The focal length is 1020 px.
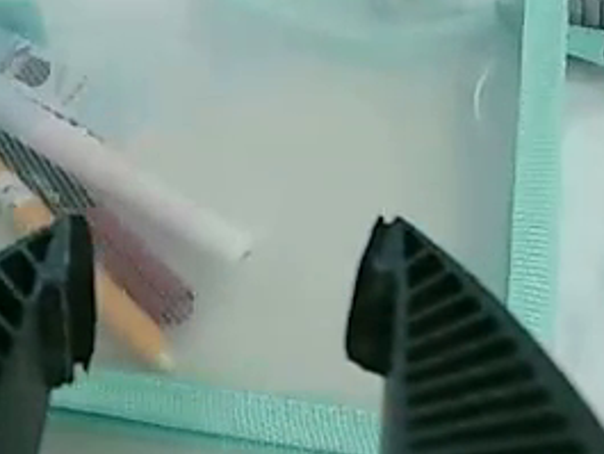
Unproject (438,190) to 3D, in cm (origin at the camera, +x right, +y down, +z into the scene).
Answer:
(3.8, -1.1, 29.7)

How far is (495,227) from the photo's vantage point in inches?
11.41

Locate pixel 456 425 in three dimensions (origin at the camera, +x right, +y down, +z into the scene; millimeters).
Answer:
(15, 19, 103)

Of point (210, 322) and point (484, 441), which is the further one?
point (210, 322)

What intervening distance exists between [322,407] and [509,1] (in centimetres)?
14.2

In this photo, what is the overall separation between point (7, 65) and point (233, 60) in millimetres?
85

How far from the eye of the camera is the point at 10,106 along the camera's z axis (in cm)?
33.3

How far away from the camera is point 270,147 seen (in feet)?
1.026

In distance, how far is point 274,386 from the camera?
0.275 metres

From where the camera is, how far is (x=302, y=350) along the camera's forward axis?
10.96 inches

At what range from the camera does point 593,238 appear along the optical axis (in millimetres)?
288

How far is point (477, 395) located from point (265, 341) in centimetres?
17.7

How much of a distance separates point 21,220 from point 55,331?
20.0 cm

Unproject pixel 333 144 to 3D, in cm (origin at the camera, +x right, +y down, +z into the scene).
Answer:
(1.0, -2.5, 30.9)

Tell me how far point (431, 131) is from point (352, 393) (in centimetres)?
8.2

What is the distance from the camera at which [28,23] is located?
1.192ft

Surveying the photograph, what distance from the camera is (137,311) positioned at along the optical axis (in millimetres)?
295

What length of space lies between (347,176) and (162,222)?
0.185ft

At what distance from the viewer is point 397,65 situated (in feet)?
1.048
